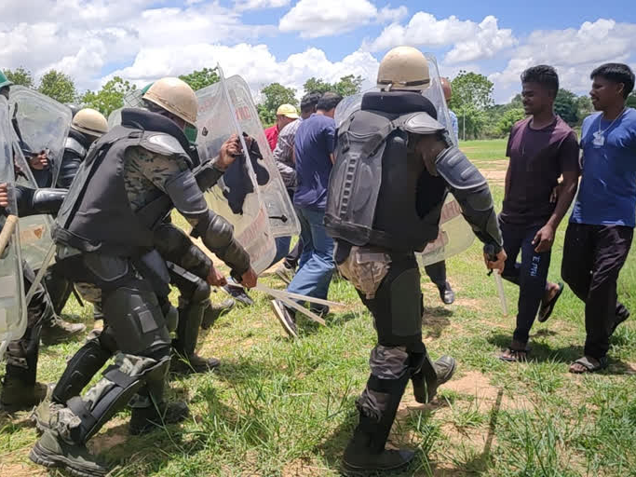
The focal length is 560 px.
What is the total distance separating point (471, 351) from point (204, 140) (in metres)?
2.46

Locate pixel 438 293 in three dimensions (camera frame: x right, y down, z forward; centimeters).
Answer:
(120, 56, 563)

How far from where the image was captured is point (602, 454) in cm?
260

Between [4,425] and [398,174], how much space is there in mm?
2627

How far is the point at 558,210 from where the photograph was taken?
3.71 m

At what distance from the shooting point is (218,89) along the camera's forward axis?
3.83 meters

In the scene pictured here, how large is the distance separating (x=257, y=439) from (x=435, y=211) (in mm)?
1415

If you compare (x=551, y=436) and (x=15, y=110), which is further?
(x=15, y=110)

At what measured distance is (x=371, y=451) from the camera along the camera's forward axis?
2572 mm

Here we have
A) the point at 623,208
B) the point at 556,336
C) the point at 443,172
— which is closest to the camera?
the point at 443,172

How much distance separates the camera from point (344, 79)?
64.0 meters

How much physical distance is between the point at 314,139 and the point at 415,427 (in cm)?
267

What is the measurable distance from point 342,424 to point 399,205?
49.6 inches

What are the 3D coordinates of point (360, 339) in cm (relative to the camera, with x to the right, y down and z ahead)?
(32, 75, 418)

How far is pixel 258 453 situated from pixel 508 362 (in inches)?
75.5

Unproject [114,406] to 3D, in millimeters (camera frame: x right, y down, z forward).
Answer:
(-945, 779, 2579)

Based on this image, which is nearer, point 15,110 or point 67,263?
point 67,263

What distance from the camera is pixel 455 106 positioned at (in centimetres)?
5934

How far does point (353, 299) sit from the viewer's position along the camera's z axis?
17.5ft

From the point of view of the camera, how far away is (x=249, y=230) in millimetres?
3796

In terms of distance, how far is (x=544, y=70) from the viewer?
150 inches

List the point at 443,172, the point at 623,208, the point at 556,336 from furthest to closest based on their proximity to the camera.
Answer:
1. the point at 556,336
2. the point at 623,208
3. the point at 443,172

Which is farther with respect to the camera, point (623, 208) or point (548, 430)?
point (623, 208)
